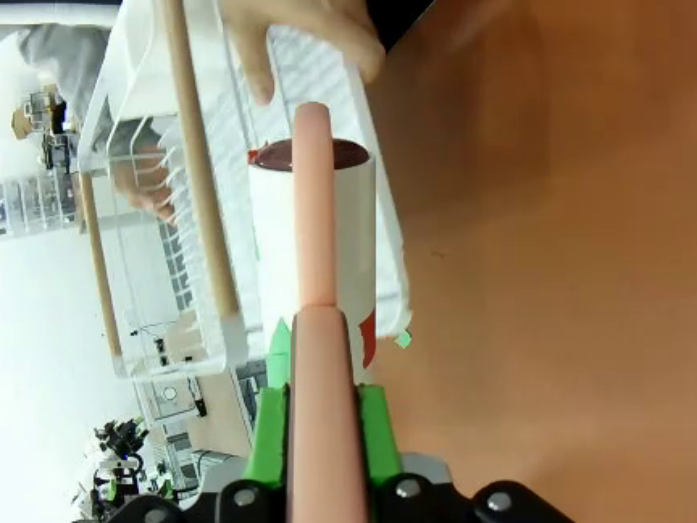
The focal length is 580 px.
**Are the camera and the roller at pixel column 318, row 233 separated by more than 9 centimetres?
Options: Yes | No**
Yes

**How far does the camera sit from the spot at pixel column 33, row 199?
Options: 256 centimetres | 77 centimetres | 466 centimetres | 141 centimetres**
466 centimetres

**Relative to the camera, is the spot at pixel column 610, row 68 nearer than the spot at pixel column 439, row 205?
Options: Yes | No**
Yes

